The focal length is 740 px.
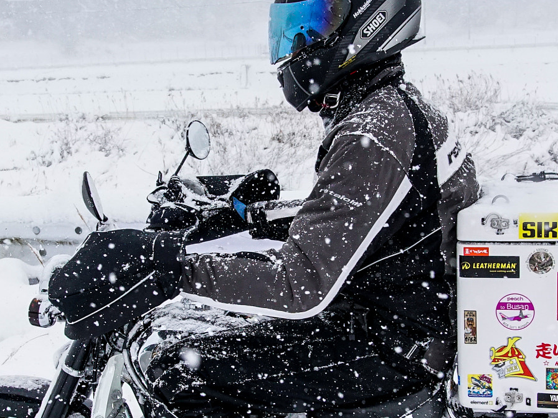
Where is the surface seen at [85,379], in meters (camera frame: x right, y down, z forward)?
(-0.67, 0.59, 2.52)

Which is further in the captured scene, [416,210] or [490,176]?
[490,176]

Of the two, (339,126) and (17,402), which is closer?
(339,126)

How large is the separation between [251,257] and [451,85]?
438 inches

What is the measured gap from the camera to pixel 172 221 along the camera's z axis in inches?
95.5

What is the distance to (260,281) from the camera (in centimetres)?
199

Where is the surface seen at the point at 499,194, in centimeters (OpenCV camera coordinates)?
(66, -4, 221)

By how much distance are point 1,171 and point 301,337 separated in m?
8.09

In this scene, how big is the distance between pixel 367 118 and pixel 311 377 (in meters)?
0.80

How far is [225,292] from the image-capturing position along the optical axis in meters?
2.02

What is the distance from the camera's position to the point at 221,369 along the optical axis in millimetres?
2250

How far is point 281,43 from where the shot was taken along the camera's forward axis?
2368mm

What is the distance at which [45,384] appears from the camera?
2729 mm

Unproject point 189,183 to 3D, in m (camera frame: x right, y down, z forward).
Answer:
(-0.30, -0.08, 2.52)

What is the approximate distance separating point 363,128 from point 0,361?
11.4 ft

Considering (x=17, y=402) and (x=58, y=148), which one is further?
(x=58, y=148)

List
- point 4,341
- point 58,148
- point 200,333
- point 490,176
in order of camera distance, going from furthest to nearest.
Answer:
1. point 58,148
2. point 490,176
3. point 4,341
4. point 200,333

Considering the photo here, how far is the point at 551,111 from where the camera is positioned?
34.5 ft

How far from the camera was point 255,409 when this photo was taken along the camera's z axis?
7.55 feet

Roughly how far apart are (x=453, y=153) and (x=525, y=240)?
378 mm

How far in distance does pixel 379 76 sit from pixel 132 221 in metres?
3.20

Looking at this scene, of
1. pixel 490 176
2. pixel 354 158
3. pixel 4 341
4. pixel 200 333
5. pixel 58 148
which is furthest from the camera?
pixel 58 148

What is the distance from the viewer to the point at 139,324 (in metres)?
2.47
